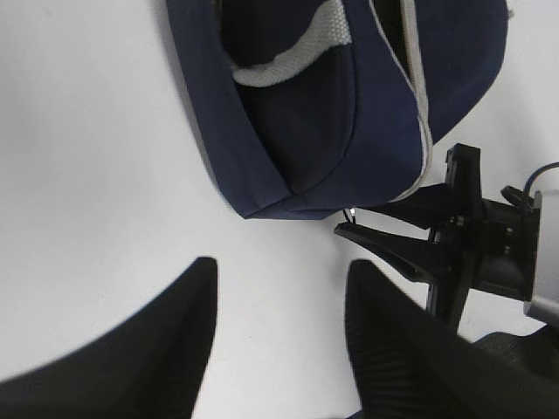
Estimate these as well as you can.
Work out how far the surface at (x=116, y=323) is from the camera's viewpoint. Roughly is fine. 34 centimetres or so.
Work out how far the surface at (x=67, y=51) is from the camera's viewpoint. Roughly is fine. 35 centimetres or so.
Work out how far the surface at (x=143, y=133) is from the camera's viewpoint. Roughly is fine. 37 centimetres or so.
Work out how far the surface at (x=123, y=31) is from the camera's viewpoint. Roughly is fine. 37 centimetres or so.
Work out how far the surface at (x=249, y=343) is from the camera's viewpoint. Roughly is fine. 37 centimetres or so.
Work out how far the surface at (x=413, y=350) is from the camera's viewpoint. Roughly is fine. 8 centimetres or so.
